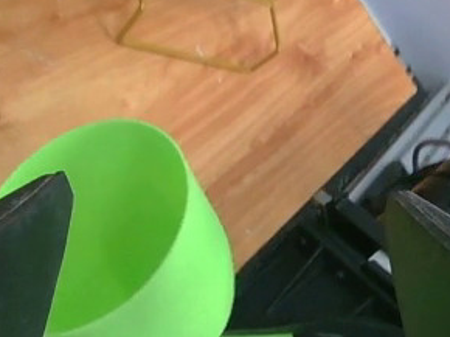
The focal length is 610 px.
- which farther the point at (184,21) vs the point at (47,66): the point at (184,21)
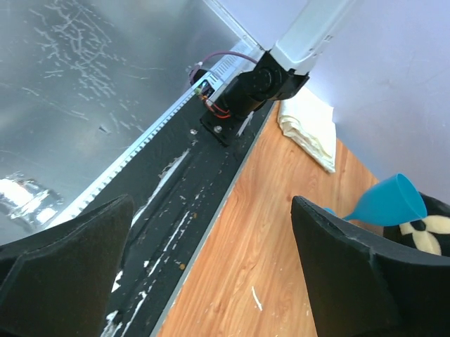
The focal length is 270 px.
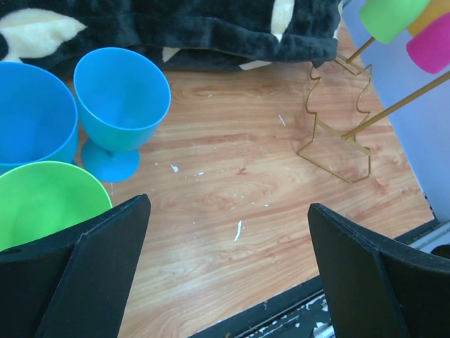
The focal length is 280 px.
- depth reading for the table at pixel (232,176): 458 mm
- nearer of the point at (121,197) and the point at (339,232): the point at (339,232)
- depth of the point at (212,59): 427 mm
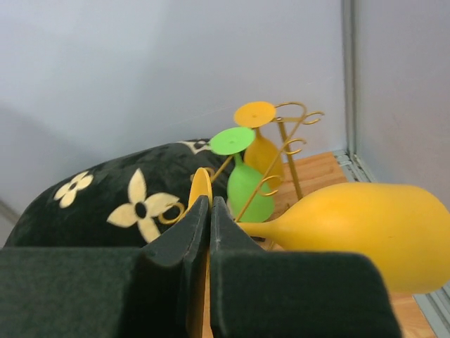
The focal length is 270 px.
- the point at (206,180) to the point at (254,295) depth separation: 136 mm
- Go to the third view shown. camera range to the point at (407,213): 638 mm
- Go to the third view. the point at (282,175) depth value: 506 mm
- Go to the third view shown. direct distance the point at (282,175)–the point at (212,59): 233 mm
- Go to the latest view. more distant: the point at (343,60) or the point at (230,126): the point at (230,126)
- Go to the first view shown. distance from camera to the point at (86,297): 243 mm
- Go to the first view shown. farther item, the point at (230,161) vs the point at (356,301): the point at (230,161)
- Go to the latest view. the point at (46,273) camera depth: 32 mm
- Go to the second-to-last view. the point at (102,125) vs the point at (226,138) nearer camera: the point at (102,125)
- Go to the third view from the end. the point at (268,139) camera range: 585 mm
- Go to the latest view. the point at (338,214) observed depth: 173 mm
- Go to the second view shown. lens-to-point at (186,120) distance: 458 mm
